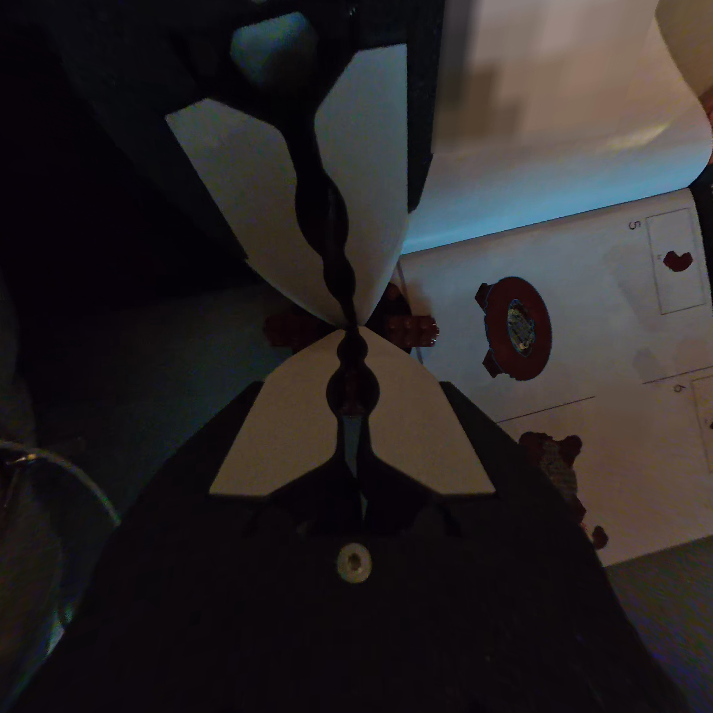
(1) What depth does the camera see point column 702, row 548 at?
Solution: 17.4 centimetres
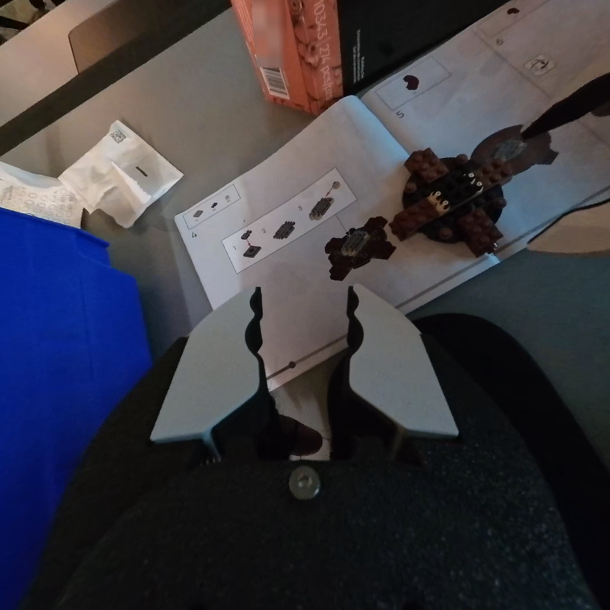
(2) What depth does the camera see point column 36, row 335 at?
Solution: 12.7 centimetres
